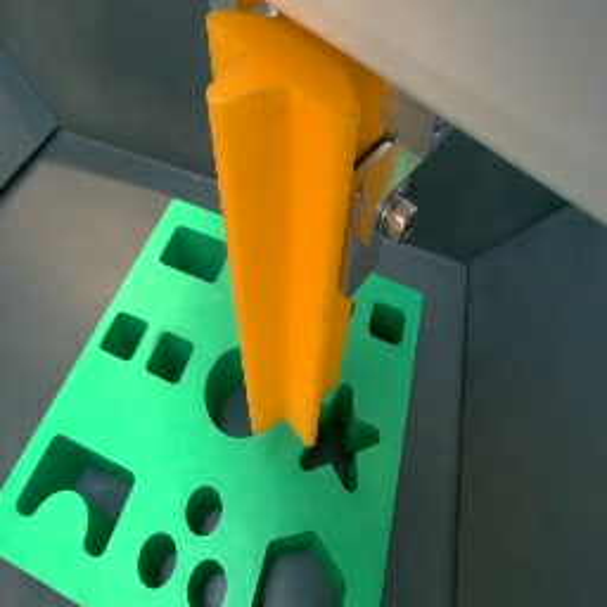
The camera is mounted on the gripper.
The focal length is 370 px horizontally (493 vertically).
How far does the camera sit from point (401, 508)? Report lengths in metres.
0.276 metres
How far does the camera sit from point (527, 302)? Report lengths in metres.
0.307 metres
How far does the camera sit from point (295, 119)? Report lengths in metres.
0.096 metres
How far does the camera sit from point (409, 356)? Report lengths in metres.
0.276 metres
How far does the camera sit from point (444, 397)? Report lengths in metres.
0.317 metres
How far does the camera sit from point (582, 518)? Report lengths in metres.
0.217 metres
